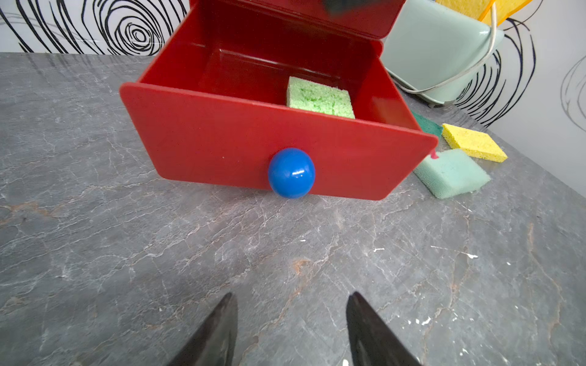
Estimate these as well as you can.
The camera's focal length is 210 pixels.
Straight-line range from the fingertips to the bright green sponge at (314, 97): 17.6 centimetres.
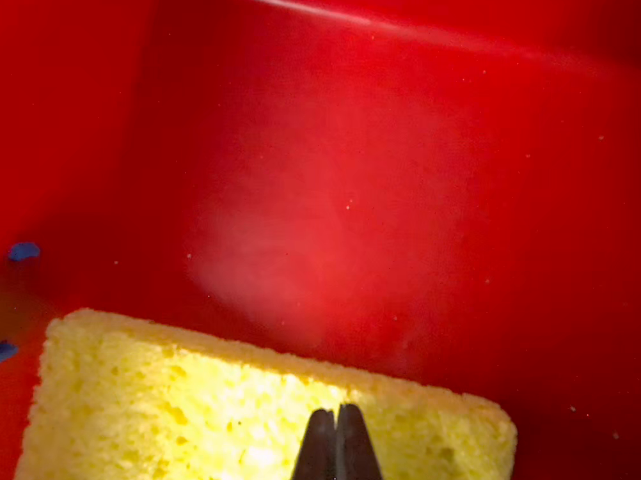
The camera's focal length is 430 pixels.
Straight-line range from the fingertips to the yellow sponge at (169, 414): 4.5 centimetres.
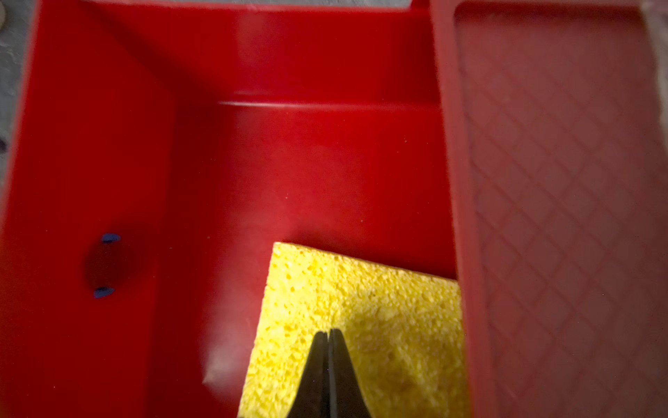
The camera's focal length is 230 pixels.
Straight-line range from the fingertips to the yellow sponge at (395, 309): 3.5 centimetres.
